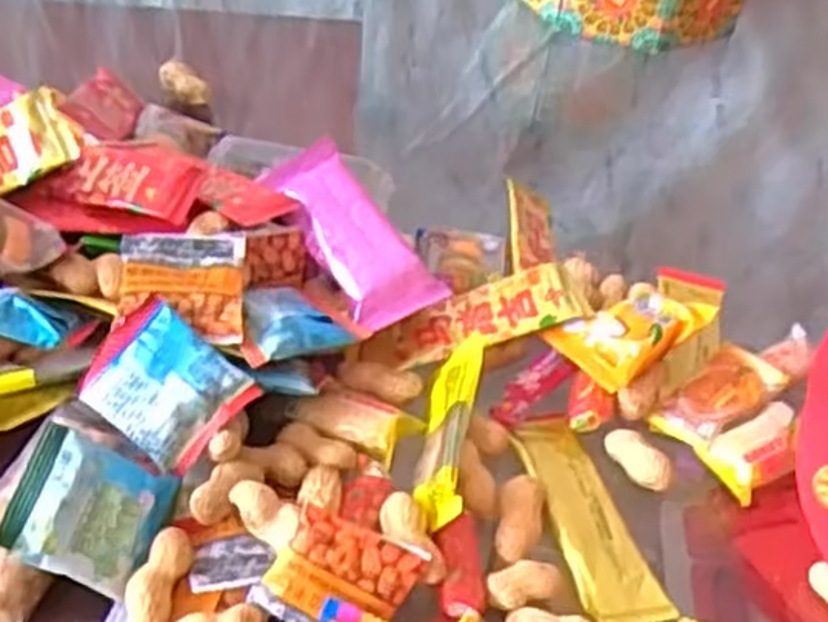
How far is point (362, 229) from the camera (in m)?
0.45
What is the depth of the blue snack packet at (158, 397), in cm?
38.5
